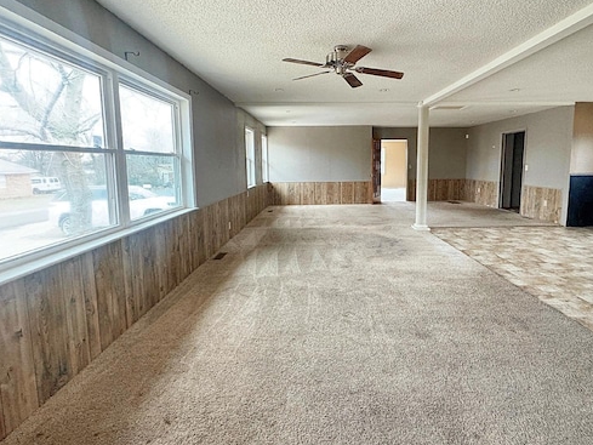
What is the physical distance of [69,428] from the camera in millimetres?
1797

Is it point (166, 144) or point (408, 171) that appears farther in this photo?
point (408, 171)

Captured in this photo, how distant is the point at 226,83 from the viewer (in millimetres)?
4601

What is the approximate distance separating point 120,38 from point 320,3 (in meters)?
1.63

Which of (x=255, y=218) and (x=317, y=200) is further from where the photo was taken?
(x=317, y=200)

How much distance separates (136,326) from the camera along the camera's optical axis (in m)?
2.81

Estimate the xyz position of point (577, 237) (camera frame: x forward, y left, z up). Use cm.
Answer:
(526, -496, -25)

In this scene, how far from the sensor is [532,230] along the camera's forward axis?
228 inches

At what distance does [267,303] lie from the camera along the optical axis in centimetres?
311

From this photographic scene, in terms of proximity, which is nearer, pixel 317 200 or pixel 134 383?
pixel 134 383

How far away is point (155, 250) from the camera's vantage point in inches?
127

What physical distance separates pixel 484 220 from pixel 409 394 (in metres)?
6.34

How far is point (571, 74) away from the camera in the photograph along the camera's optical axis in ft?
12.5

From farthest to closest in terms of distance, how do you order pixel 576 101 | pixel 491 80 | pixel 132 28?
pixel 576 101 → pixel 491 80 → pixel 132 28

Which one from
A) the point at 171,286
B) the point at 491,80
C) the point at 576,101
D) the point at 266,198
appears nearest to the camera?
the point at 171,286

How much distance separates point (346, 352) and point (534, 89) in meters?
5.22

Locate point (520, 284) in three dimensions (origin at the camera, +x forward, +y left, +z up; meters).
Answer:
(3.29, -2.41, -0.65)

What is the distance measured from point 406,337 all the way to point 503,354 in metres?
0.64

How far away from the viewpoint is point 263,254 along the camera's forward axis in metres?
4.79

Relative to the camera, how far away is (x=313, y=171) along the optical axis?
392 inches

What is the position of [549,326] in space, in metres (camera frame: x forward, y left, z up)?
(2.43, -2.01, -0.82)

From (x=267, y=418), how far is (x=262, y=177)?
8.00m

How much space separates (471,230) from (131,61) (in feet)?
19.3
